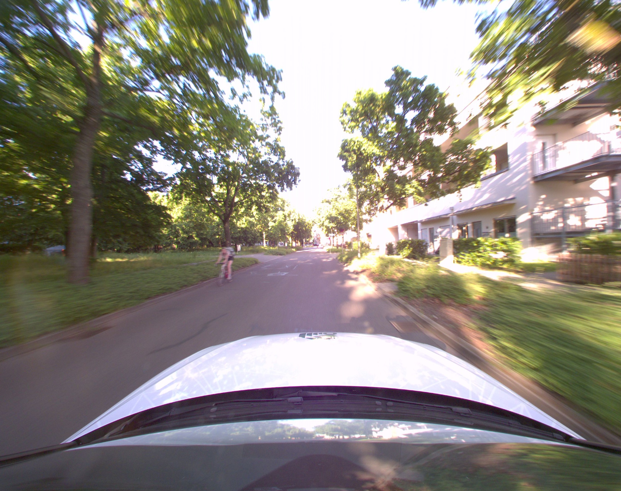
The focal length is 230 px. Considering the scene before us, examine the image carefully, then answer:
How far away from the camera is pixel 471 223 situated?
55.1 feet

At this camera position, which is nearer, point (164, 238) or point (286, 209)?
point (164, 238)

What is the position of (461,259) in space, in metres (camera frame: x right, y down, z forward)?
(7.93, 0.80, 12.57)

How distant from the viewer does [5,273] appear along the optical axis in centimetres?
1103

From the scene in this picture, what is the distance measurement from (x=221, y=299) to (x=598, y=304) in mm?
7722

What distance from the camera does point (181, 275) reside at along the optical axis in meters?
9.56

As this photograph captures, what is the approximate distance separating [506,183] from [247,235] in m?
31.4

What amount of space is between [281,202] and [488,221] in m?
38.2

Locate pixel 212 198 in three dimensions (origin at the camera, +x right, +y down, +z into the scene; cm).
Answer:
(-745, -326, 1685)

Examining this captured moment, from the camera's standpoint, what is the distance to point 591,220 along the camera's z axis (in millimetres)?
12079

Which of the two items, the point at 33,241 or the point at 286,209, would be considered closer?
the point at 33,241

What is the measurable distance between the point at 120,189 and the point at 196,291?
10.3 m

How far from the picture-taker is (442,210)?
20661 mm

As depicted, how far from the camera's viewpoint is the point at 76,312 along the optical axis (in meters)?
4.92

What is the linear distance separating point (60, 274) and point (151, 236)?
608cm

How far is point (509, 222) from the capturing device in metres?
13.7

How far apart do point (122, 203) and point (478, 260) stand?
2098 cm

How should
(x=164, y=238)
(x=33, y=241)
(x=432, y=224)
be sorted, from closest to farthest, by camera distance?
1. (x=164, y=238)
2. (x=432, y=224)
3. (x=33, y=241)

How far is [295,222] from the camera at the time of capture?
5031 cm

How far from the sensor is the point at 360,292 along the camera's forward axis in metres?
7.36

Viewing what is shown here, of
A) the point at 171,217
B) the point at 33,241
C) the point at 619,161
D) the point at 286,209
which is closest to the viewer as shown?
the point at 619,161

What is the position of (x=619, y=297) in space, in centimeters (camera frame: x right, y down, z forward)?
(399, 69, 304)

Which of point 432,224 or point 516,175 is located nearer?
point 516,175
